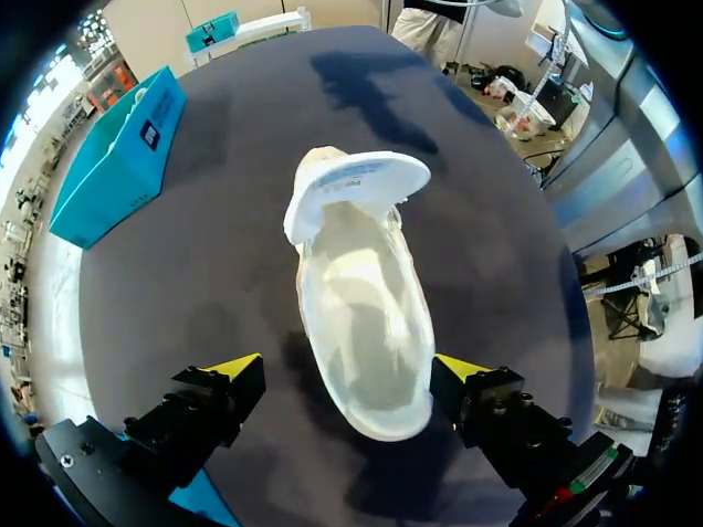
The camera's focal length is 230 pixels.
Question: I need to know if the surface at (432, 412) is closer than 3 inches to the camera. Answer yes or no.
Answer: No.

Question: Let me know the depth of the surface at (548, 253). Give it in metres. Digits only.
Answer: 0.263

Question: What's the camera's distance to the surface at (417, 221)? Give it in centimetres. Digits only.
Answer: 27.3

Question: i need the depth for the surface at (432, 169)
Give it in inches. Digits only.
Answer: 11.7

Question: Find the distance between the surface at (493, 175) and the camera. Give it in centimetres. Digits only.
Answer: 30.0

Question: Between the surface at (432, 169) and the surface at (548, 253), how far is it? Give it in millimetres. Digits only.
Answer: 223

